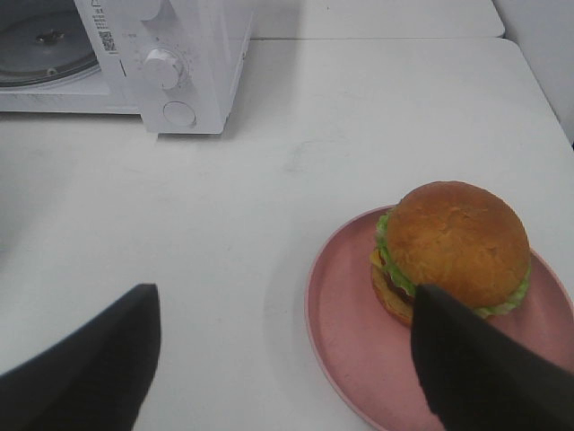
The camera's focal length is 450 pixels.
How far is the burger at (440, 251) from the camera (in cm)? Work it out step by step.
True span ≈ 11.4 cm
Edges: (371, 259), (528, 243)
Span in the image = √((528 - 371)² + (259 - 243)²) = 158 px
Depth = focal length · true span / span in the image = 450 · 11.4 / 158 = 32.5 cm
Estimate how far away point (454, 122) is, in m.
0.553
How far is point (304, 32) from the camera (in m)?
0.711
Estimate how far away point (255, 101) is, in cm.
59.9
